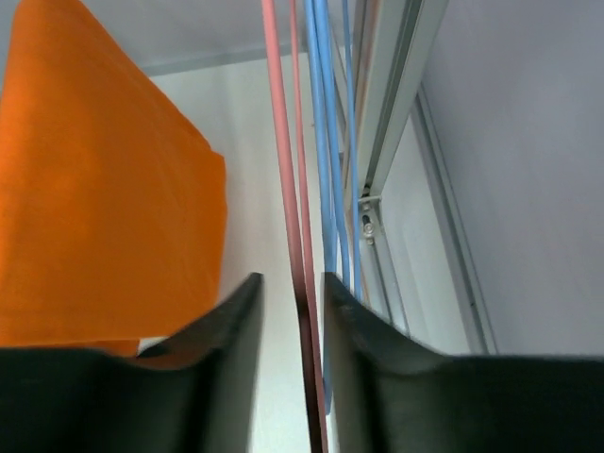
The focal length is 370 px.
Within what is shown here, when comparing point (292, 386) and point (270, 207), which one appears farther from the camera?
point (270, 207)

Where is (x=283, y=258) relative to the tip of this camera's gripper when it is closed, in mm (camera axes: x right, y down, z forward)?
(-21, 18, 347)

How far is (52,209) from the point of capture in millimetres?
235

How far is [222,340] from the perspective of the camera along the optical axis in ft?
0.266

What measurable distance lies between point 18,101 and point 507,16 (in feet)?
1.342

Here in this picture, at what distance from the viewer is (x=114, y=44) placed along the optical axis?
0.336 meters

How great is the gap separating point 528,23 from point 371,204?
226 mm

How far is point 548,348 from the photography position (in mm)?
359

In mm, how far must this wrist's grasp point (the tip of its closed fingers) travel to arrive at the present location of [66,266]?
170

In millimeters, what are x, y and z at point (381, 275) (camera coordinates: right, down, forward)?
(96, 55, 444)

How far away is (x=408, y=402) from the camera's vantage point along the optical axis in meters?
0.045

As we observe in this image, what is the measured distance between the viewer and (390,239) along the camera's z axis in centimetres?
49.5

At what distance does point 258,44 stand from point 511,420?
66.3 cm

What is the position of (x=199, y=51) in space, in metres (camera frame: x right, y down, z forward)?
(-0.168, -0.293, 0.604)

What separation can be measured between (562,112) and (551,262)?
13.3 centimetres

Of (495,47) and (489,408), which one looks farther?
(495,47)

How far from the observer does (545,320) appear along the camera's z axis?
357 mm

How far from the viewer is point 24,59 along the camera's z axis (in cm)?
25.1

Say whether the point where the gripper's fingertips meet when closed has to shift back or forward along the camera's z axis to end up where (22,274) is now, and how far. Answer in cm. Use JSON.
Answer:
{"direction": "forward", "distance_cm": 6.3}

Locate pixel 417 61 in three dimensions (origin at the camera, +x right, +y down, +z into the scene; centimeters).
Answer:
(7.0, -10.2, 22.4)

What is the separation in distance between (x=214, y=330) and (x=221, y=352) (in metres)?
0.015

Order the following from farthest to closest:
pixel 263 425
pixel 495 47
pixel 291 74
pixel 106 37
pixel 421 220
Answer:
pixel 291 74
pixel 421 220
pixel 263 425
pixel 495 47
pixel 106 37

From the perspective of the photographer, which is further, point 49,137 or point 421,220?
point 421,220

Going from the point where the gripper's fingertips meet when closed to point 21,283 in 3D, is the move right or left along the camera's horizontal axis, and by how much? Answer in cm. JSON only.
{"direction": "left", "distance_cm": 15.7}

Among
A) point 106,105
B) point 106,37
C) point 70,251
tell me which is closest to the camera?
point 70,251

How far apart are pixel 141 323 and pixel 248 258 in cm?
21.7

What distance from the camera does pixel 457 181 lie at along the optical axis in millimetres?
512
